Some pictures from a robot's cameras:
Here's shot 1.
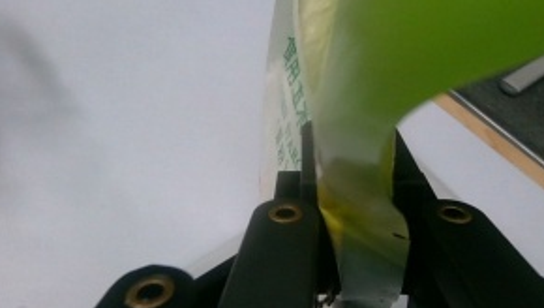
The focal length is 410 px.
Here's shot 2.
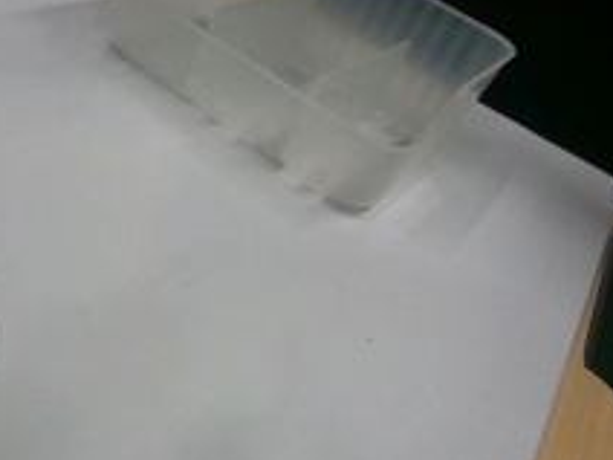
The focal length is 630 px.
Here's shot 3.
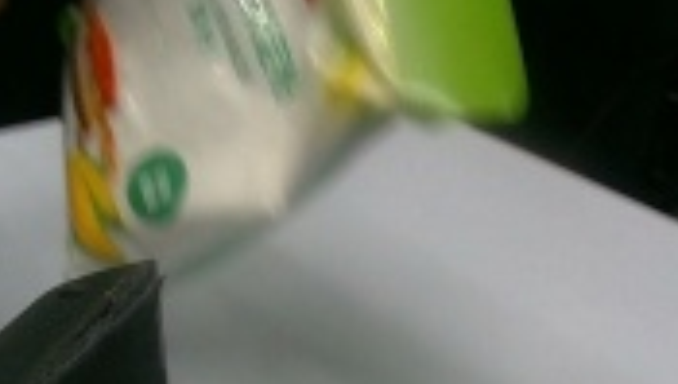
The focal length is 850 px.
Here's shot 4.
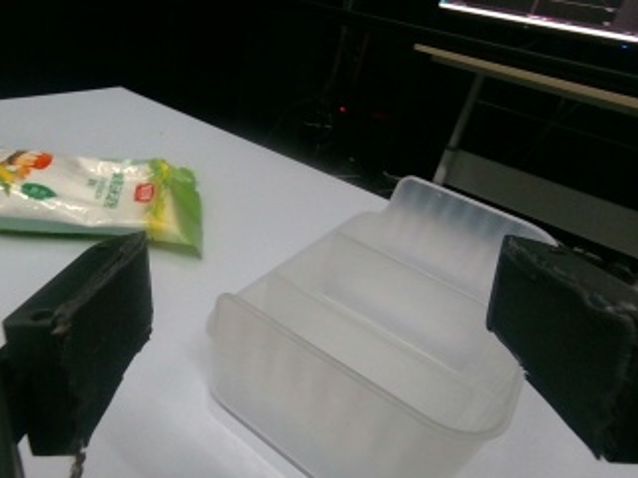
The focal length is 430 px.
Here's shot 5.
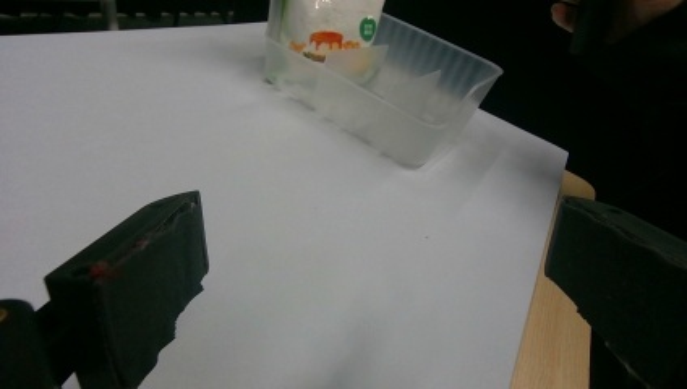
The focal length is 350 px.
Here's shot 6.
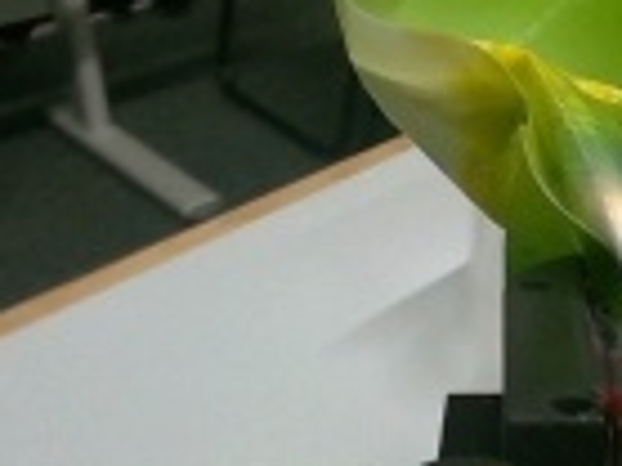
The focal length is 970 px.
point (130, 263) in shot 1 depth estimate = 335 millimetres
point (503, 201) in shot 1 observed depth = 366 millimetres
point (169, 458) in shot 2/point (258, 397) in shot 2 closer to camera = Point (169, 458) in shot 2
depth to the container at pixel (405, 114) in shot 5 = 313 millimetres
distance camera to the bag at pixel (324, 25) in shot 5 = 384 millimetres
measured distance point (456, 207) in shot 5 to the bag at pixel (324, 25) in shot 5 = 242 millimetres
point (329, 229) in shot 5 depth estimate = 250 millimetres
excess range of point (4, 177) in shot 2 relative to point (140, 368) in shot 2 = 46 millimetres
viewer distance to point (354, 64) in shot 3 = 255 millimetres
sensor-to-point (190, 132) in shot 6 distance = 2007 millimetres
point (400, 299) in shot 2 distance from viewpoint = 330 millimetres
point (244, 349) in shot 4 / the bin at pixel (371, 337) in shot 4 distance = 74 millimetres
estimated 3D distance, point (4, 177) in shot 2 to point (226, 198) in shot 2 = 114 millimetres
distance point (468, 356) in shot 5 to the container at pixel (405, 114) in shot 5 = 199 millimetres
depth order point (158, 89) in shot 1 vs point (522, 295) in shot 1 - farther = Point (158, 89) in shot 1
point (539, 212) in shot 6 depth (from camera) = 108 millimetres
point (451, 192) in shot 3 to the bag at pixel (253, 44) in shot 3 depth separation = 306 millimetres
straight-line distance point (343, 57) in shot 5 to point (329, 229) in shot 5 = 211 millimetres
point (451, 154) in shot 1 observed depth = 397 millimetres
